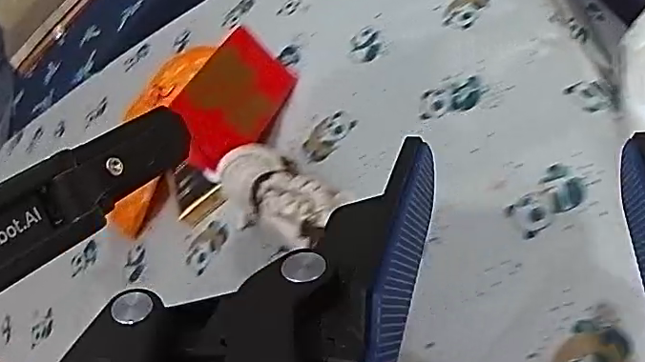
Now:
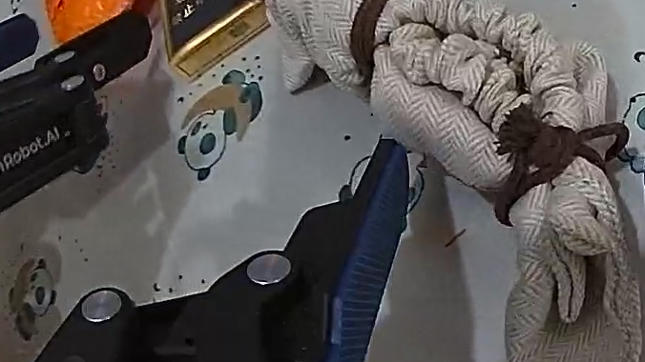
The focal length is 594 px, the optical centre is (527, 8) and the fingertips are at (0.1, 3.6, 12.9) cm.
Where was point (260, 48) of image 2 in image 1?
[225, 208]
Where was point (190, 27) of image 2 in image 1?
[188, 198]
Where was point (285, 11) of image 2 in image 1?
[231, 190]
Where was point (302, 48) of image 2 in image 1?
[242, 207]
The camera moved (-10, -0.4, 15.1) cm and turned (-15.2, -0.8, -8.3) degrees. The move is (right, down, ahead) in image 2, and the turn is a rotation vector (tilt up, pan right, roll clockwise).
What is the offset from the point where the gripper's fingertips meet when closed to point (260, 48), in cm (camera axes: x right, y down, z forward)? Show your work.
Same point in image 1: (225, 208)
Lens distortion: too large to triangulate
Depth by eye ≈ 17.3 cm
Right of the camera ≈ -8.4 cm
Down from the camera ≈ 1.2 cm
Offset = (right, down, depth) - fingertips = (-8.4, 1.2, 17.3) - (0.1, 3.6, 12.9) = (-8.5, -2.4, 4.4) cm
Between the fingers? no
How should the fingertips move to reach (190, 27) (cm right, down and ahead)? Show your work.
Same point in image 1: (188, 198)
Lens distortion: too large to triangulate
Depth by eye ≈ 17.1 cm
Right of the camera ≈ -11.0 cm
Down from the camera ≈ 0.6 cm
Offset = (right, down, depth) - fingertips = (-11.0, 0.6, 17.1) - (0.1, 3.6, 12.9) = (-11.1, -3.0, 4.2) cm
Between the fingers? no
